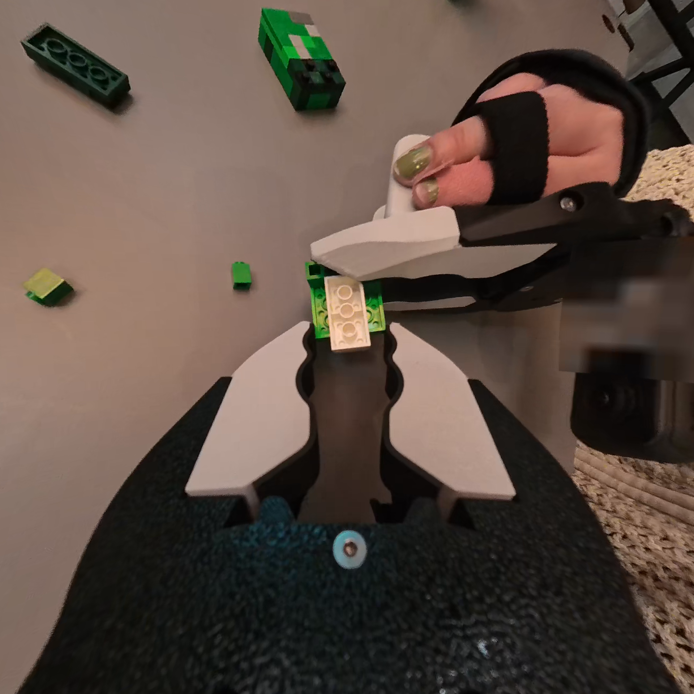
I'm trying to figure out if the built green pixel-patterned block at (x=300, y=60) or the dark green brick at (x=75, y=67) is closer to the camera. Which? dark green brick
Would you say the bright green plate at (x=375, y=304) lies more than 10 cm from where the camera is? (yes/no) yes
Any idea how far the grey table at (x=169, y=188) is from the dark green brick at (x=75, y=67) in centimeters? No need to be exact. 6
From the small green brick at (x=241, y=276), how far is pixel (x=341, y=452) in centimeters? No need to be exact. 10
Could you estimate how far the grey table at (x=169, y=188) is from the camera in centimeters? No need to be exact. 14
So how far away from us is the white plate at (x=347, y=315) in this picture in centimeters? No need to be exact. 12
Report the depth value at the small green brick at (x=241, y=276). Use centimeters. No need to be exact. 14
